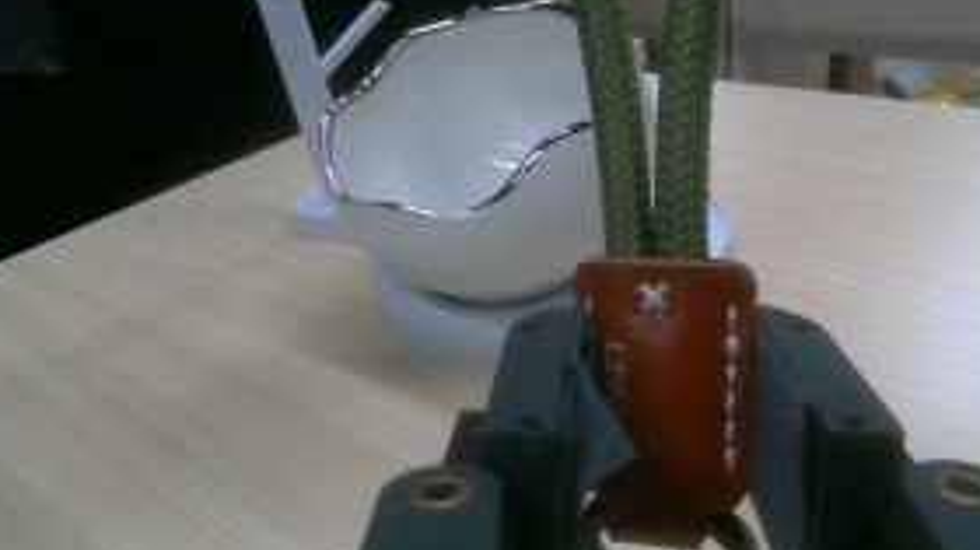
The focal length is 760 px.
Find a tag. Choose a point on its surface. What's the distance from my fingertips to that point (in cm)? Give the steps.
Where the fingertips would meet: pixel (650, 363), depth ≈ 11.2 cm
Tag: pixel (670, 310), depth ≈ 8.9 cm
Forward = object depth - fingertip depth = 8.9 - 11.2 = -2.3 cm
Right of the fingertips ≈ 0.1 cm
Down from the fingertips ≈ -0.8 cm
Straight-line distance = √(forward² + right² + down²) = √((-2.3)² + 0.1² + (-0.8)²) = 2.4 cm
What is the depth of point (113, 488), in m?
0.267
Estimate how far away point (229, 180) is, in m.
0.498
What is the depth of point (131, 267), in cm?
40.9
